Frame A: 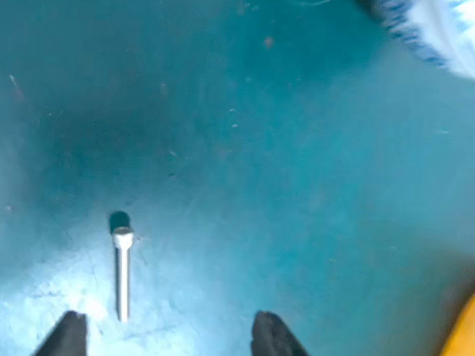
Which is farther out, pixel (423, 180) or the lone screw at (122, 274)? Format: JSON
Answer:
{"value": "pixel (423, 180)"}
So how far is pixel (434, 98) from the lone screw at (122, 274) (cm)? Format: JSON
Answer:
{"value_cm": 17.7}
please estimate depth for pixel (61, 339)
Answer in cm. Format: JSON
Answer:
{"value_cm": 7.9}
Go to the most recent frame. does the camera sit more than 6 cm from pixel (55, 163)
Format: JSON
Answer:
{"value": true}
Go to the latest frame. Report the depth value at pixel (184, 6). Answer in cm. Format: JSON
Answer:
{"value_cm": 12.5}
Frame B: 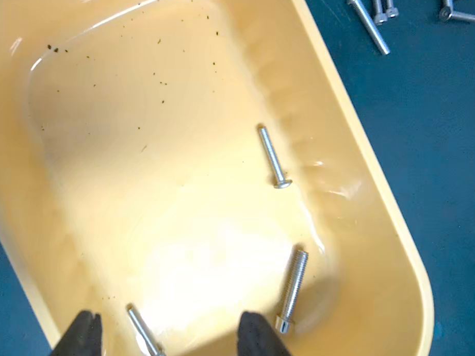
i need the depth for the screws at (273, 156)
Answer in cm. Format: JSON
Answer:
{"value_cm": 22.5}
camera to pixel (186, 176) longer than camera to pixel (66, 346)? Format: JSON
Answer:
{"value": true}
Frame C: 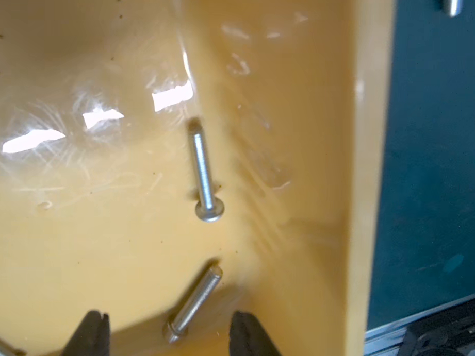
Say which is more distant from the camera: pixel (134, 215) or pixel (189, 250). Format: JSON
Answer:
{"value": "pixel (189, 250)"}
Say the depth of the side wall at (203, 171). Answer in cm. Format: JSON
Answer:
{"value_cm": 13.2}
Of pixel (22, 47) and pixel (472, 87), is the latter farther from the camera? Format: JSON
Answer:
{"value": true}
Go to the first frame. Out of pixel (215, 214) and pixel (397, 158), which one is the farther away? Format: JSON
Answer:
{"value": "pixel (397, 158)"}
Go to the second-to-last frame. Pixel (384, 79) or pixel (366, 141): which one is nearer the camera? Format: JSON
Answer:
{"value": "pixel (366, 141)"}
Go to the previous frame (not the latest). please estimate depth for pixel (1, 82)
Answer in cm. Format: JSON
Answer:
{"value_cm": 15.8}
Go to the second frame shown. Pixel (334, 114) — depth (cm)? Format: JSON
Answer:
{"value_cm": 17.6}
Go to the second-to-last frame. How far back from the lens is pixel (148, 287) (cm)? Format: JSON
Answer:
{"value_cm": 21.3}
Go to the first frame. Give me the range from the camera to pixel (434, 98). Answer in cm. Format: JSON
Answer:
{"value_cm": 20.0}
